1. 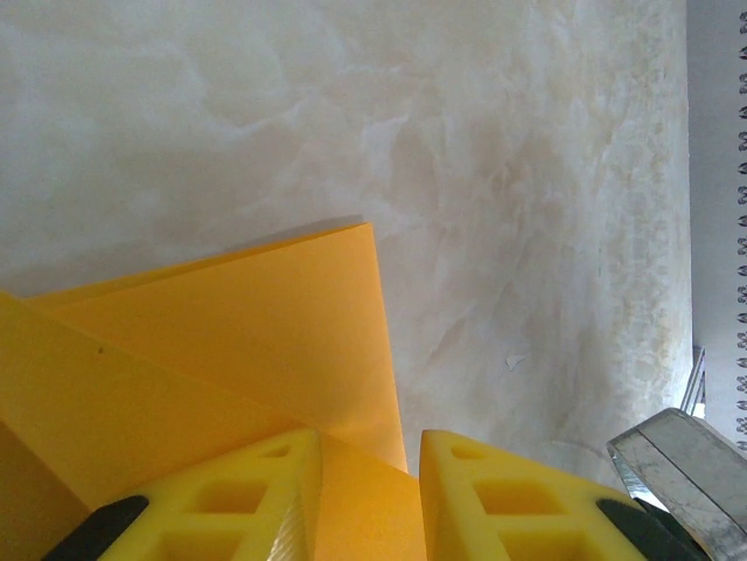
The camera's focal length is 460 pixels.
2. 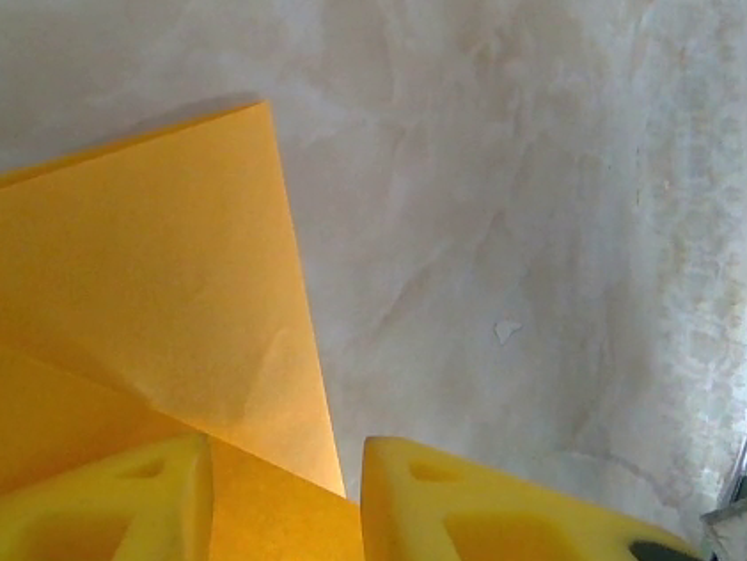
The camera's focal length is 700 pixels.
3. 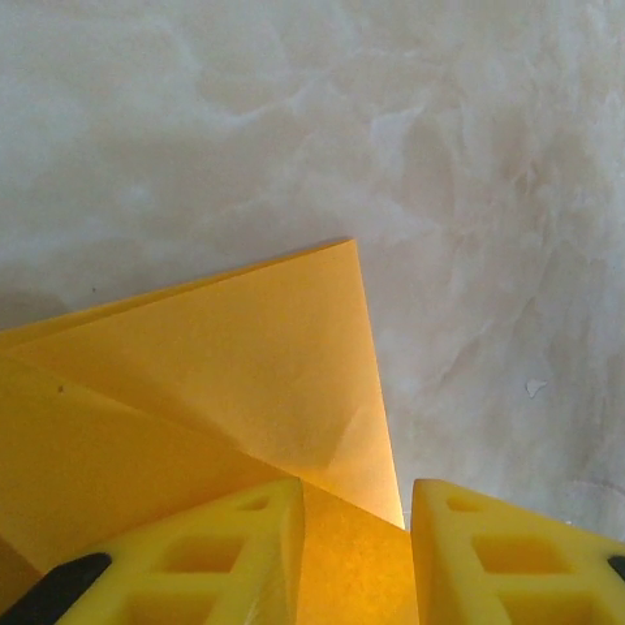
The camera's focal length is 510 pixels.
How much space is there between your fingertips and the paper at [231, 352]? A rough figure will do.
4 cm
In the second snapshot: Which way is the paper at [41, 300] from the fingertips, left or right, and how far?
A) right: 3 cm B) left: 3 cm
B) left: 3 cm
